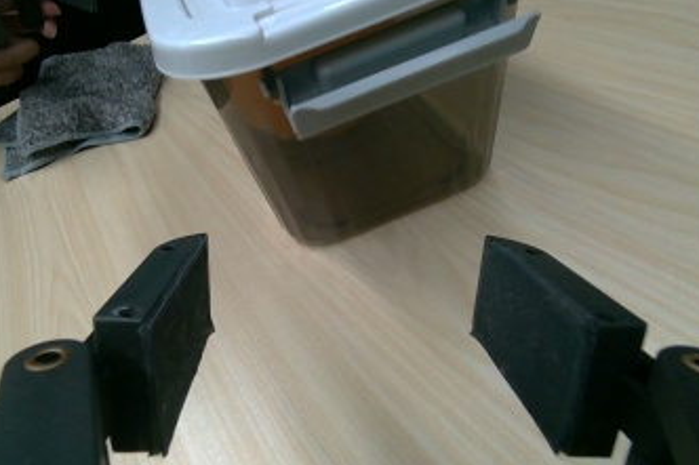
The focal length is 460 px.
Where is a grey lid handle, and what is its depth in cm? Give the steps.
Position in the image: (470, 53)
Edges: (293, 123), (534, 29)
Span in pixels = √((534 − 293)² + (123 − 29)²) = 259 px
Real span ≈ 9.0 cm
Depth = focal length × real span / span in pixels = 460 × 9.0 / 259 = 16.0 cm
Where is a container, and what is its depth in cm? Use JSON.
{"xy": [346, 68], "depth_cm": 16.4}
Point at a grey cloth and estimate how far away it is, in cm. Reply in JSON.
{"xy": [89, 99], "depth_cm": 40.7}
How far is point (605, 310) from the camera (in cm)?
7.0
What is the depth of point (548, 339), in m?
0.077
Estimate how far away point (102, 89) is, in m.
0.430
